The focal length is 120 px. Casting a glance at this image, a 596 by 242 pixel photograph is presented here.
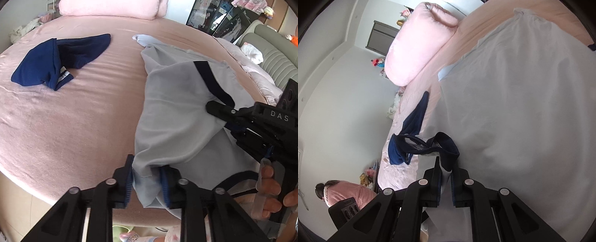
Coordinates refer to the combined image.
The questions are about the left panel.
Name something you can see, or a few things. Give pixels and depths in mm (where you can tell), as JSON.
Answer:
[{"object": "grey-green sofa", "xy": [278, 62]}, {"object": "crumpled navy garment", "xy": [53, 64], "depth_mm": 140}, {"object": "pink pillow", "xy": [112, 2]}, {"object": "pink bed", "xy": [67, 128], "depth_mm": 131}, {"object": "light grey shirt", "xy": [173, 113], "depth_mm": 136}]

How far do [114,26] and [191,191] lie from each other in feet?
1.99

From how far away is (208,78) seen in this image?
0.14 metres

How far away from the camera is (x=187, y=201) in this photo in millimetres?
56

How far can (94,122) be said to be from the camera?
0.14 m

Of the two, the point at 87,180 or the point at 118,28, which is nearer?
the point at 87,180

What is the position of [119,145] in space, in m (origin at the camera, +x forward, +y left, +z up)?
(0.137, 0.033, -0.028)

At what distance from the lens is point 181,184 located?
0.07 m

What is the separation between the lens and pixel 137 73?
225 millimetres

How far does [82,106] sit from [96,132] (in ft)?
0.16

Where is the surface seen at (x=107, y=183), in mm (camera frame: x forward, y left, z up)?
(69, 27, -40)

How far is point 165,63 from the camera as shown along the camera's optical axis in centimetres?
24.0

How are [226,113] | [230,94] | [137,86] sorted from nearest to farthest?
1. [226,113]
2. [137,86]
3. [230,94]

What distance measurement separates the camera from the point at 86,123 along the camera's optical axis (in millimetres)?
142

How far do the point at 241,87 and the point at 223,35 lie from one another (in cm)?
204.8

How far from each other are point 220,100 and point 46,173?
23.2 centimetres

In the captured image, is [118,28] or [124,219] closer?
[124,219]

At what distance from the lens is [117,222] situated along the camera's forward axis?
0.09m
